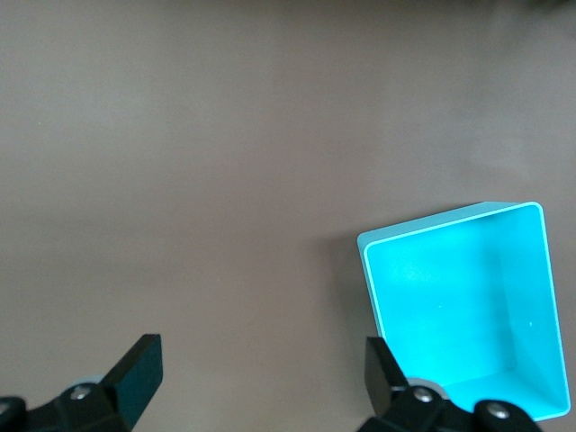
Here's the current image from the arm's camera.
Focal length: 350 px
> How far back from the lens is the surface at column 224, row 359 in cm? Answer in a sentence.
The range from the camera to the surface at column 224, row 359 is 59.2 cm.
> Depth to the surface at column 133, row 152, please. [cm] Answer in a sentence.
The distance from the camera to the surface at column 133, row 152 is 53.6 cm.
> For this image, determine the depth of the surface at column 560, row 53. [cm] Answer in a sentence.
The distance between the camera and the surface at column 560, row 53 comes out to 52.1 cm.
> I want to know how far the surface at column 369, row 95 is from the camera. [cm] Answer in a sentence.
In camera coordinates, the surface at column 369, row 95 has a depth of 52.7 cm.
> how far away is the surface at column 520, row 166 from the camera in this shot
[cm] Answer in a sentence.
Along the camera's viewing axis, the surface at column 520, row 166 is 54.7 cm out.
